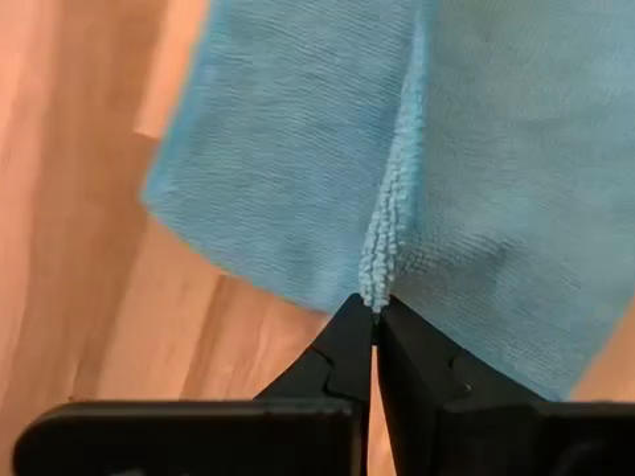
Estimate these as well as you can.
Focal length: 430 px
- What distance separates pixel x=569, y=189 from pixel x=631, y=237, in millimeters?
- 30 millimeters
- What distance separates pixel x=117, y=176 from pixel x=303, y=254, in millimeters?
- 73 millimeters
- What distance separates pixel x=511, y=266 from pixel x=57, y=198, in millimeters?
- 164 millimeters
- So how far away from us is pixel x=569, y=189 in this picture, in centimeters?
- 14.6 centimeters
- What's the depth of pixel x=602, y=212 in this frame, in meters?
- 0.146 meters
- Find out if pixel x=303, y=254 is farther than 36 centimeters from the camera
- No
